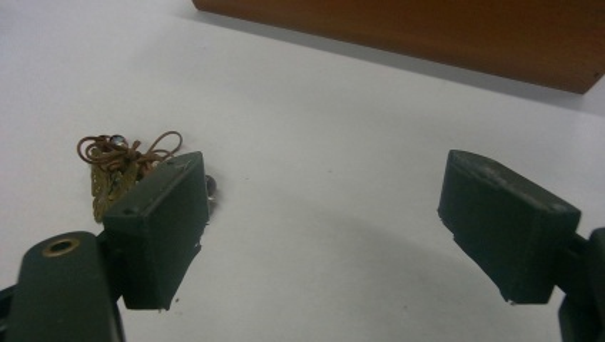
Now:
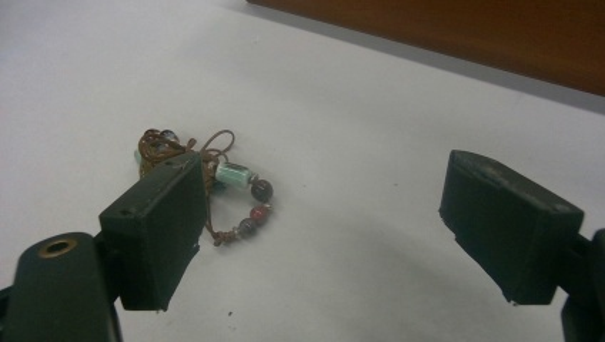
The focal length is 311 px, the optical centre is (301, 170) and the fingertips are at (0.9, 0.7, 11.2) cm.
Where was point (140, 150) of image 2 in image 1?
[88, 155]
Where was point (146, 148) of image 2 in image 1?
[96, 153]
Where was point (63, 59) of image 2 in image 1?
[18, 72]
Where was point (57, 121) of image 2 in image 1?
[12, 134]
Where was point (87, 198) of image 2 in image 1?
[43, 205]
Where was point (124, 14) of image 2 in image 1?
[78, 27]
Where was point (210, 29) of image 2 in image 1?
[161, 37]
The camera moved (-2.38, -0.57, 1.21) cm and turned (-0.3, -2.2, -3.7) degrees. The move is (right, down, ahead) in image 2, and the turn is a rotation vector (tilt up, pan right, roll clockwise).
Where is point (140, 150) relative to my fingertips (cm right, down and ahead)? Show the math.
Match in image 1: (88, 155)
Lens distortion: small
With the camera's turn undone = (88, 155) rotated by (0.3, 2.2, 3.7) degrees = (106, 141)
Parallax in x = 106 - 140 = -34 px
Pixels from centre = 106 - 301 = -195 px
Depth = (focal length × move right - pixels from centre × move ahead) / parallax = (311 × (-2.38) - (-195) × 1.21) / (-34) = (-740.18 - (-235.95)) / (-34) = -504.23 / (-34) = 14.8 cm
Right of the camera = (x - centre x) × depth / focal length = (140 - 301) × 14.8 / 311 = -7.7 cm
Down from the camera = (y - centre y) × depth / focal length = (150 - 170) × 14.8 / 311 = -1.0 cm
From the fingertips = (right, down, depth) - fingertips = (-7.7, -1.0, 14.8) - (0.9, 0.7, 11.2) = (-8.6, -1.7, 3.6) cm
If I closed now, would that point be between the fingertips? no
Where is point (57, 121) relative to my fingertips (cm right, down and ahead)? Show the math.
Match in image 1: (12, 134)
Lens distortion: small
With the camera's turn undone = (12, 134) rotated by (0.3, 2.2, 3.7) degrees = (36, 116)
Parallax in x = 36 - 57 = -21 px
Pixels from centre = 36 - 301 = -265 px
Depth = (focal length × move right - pixels from centre × move ahead) / parallax = (311 × (-2.38) - (-265) × 1.21) / (-21) = (-740.18 - (-320.65)) / (-21) = -419.53 / (-21) = 20.0 cm
Right of the camera ≈ -15.9 cm
Down from the camera ≈ -3.2 cm
From the fingertips = (right, down, depth) - fingertips = (-15.9, -3.2, 20.0) - (0.9, 0.7, 11.2) = (-16.8, -3.9, 8.8) cm
If I closed now, would that point be between the fingertips? no
